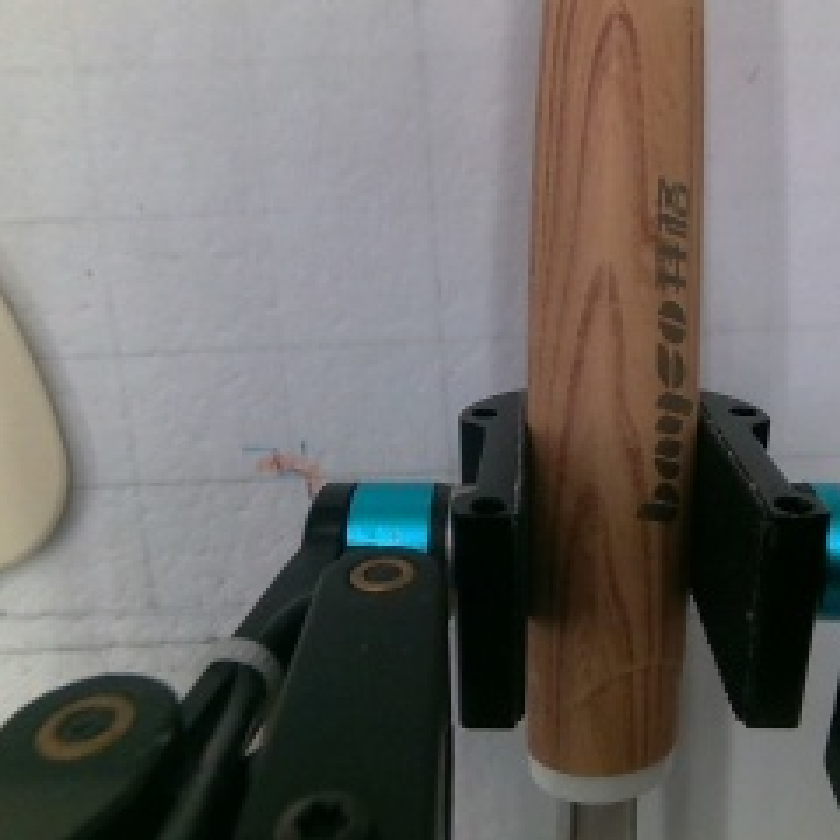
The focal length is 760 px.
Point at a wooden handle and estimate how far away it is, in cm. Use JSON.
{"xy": [617, 236], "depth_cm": 7.8}
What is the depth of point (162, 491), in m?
0.11
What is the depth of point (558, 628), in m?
0.08
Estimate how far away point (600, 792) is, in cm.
8.5
